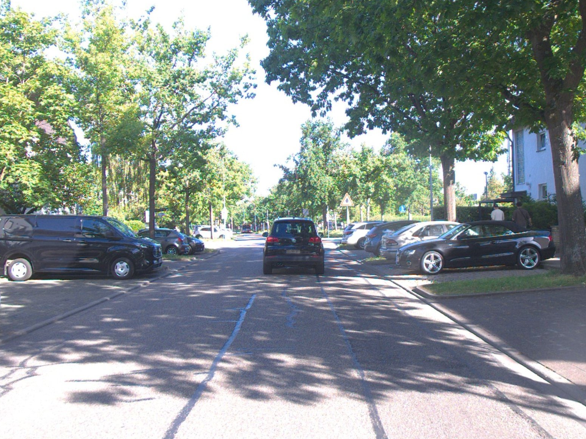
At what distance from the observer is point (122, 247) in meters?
19.0

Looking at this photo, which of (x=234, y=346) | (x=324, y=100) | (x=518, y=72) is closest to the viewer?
(x=234, y=346)

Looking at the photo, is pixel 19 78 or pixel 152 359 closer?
pixel 152 359

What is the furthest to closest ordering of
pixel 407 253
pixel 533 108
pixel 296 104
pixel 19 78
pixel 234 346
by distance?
pixel 296 104, pixel 19 78, pixel 407 253, pixel 533 108, pixel 234 346

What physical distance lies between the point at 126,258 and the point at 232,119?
527 inches

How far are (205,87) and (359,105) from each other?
775cm

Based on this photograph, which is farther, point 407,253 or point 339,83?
point 339,83

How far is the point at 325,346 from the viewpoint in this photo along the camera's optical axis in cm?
760

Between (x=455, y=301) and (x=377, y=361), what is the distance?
5151 millimetres

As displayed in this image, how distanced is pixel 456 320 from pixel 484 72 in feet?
21.8

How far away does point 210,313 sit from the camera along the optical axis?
35.4 feet

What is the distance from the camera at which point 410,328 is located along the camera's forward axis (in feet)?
28.9

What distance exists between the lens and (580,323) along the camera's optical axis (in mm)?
8219

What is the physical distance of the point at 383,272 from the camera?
60.5 feet

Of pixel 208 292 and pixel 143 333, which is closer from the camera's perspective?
pixel 143 333

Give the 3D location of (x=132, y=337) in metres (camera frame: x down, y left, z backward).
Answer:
(1.62, 2.31, -8.90)

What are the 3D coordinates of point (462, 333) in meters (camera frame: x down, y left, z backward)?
(1.52, -2.37, -8.41)

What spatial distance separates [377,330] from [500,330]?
1713mm

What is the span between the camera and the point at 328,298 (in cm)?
1242

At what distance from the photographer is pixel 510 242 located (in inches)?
667

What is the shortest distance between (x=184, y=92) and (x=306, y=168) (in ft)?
117

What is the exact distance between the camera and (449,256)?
1685 cm

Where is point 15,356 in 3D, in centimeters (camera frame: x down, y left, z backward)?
(171, 364, -816)
